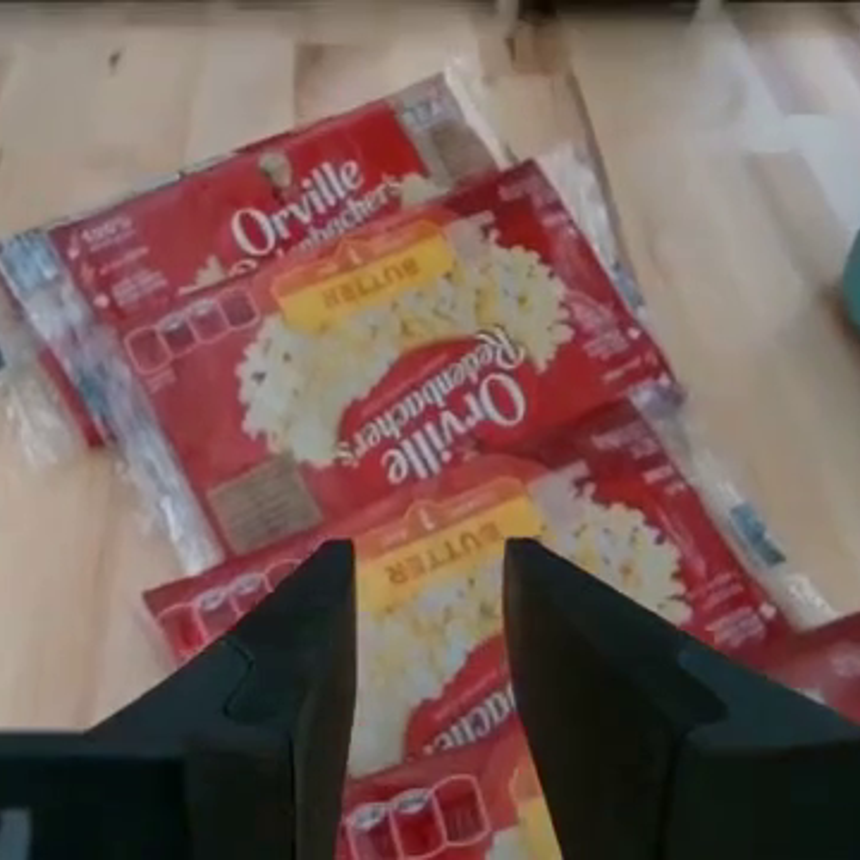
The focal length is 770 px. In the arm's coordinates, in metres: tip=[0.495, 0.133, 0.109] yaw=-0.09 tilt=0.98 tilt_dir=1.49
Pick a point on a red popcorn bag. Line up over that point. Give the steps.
Red popcorn bag: pixel (452, 803)
Going straight down, the gripper lands at: (410, 743)
Offset right in the picture ≈ 0.009 m
Offset up in the picture ≈ -0.015 m
Picture right, in the arm's axes = (cos(yaw), sin(yaw)) = (cos(-0.09), sin(-0.09)) = (0.996, -0.090)
Picture up, in the arm's axes = (-sin(yaw), cos(yaw)) = (0.090, 0.996)
Move = offset right * picture right + offset up * picture up = 0.009 * (0.996, -0.090) + (-0.015) * (0.090, 0.996) = (0.008, -0.016) m
Goal = tip + move = (0.495, 0.133) + (0.008, -0.016) = (0.503, 0.117) m
Distance to move = sqrt(0.008^2 + (-0.016)^2) = 0.018 m
Lined up before the move (within 0.02 m)? 0.018 < 0.02, so yes
